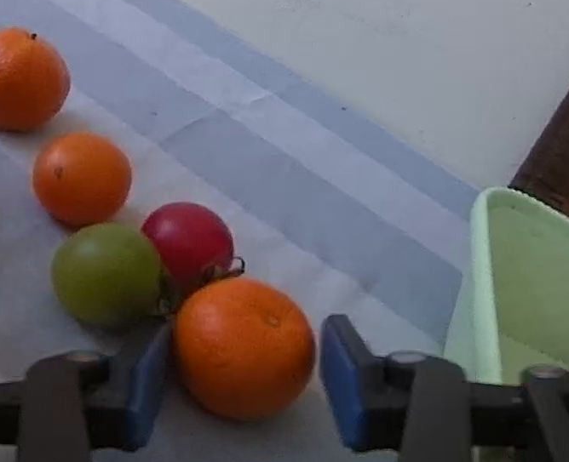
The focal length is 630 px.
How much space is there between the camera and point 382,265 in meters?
0.258

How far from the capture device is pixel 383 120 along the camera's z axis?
0.415 metres

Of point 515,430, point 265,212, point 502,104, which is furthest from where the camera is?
point 502,104

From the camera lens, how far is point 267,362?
0.151 meters

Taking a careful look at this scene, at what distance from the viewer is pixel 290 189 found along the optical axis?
0.903 feet

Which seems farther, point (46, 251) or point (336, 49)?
point (336, 49)

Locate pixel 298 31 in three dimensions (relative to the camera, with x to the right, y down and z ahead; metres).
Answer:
(0.010, -0.134, 0.412)

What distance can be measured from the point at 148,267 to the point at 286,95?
225mm

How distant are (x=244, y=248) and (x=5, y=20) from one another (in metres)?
0.173

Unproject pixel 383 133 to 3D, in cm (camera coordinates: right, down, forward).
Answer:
(6.3, -6.1, 39.6)

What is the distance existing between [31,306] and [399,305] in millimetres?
137

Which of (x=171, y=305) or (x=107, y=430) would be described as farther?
(x=171, y=305)

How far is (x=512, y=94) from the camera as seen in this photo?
1.231 feet

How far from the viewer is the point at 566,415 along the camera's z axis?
0.255 feet

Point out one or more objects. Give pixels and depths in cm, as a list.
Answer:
- orange (243, 345): 15.0 cm
- pale green tub (538, 280): 24.2 cm
- larger mandarin (17, 77): 20.1 cm
- red fruit (187, 241): 18.0 cm

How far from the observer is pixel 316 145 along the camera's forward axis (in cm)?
32.6

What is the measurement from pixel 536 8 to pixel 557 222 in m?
0.176

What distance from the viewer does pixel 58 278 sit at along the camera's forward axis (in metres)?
0.160
